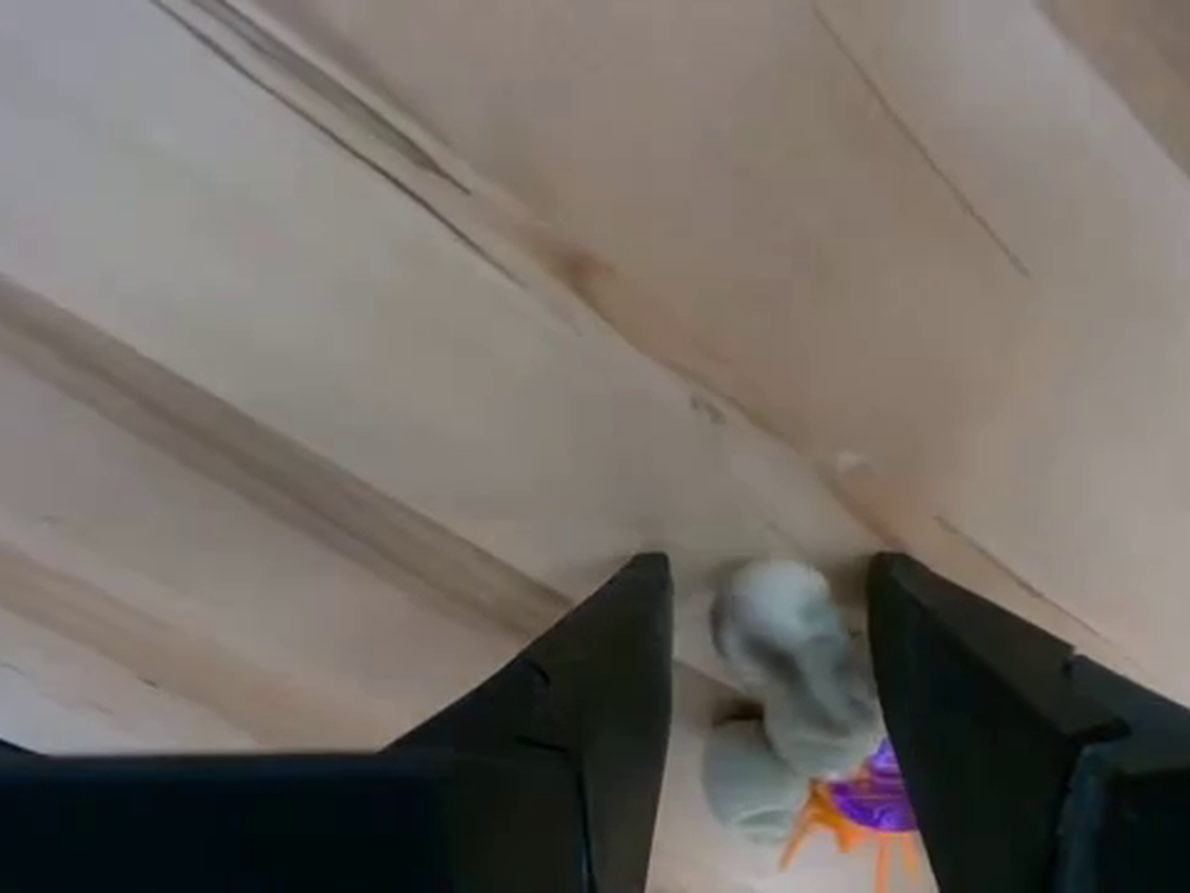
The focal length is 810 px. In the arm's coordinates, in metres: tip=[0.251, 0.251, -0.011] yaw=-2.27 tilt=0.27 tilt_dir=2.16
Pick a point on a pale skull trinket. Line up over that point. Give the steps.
Pale skull trinket: pixel (784, 651)
Going straight down, the gripper lands at: (782, 584)
Gap right in the image ≈ 0.001 m
Gap up in the image ≈ -0.007 m
Image right, in the arm's axes = (cos(yaw), sin(yaw)) = (cos(-2.27), sin(-2.27)) = (-0.644, -0.765)
Image up, in the arm's axes = (-sin(yaw), cos(yaw)) = (0.765, -0.644)
Move = gap right × image right + gap up × image up = 0.001 × (-0.644, -0.765) + (-0.007) × (0.765, -0.644) = (-0.006, 0.004) m
Target = tip + move = (0.251, 0.251) + (-0.006, 0.004) = (0.245, 0.255) m
Distance to move = √((-0.006)² + 0.004²) = 0.007 m
Lined up before moving (within 0.02 m)? 0.007 < 0.02, so yes
